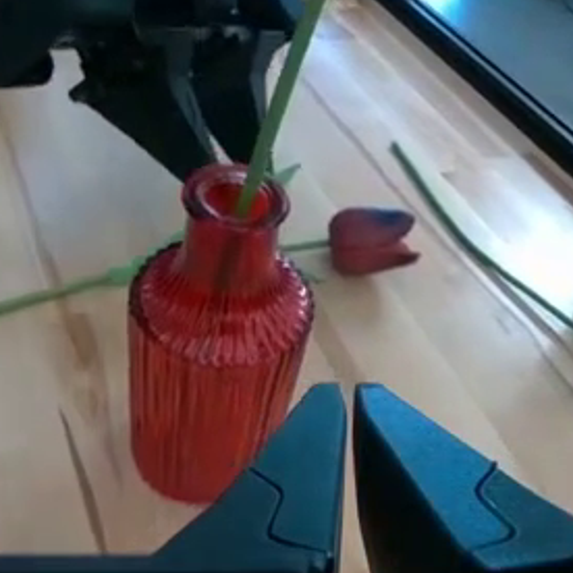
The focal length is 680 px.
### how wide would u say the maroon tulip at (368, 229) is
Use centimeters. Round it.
Around 4 cm, I'd say.

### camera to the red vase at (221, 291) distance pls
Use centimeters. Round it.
The red vase at (221, 291) sits about 19 cm away.

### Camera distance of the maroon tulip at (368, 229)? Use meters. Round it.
Close to 0.34 m.

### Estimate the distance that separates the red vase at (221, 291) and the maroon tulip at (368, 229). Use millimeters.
Around 160 mm.

